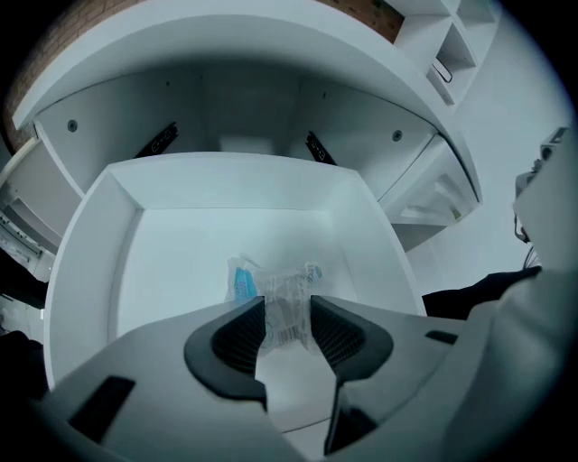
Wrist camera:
Give the depth of point (183, 287) relative to the camera. I need it in m. A rough figure will do. Format: JSON
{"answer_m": 0.14}
Give the depth of point (373, 310) relative to the camera. I need it in m. A rough figure will do. Format: JSON
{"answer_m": 0.07}
Give the depth of point (308, 234) relative to the camera. I need it in m. A rough figure will do. Format: JSON
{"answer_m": 0.20}
Give the depth of point (261, 241) relative to the camera. I need it in m. A rough figure will do. Format: JSON
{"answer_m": 0.18}
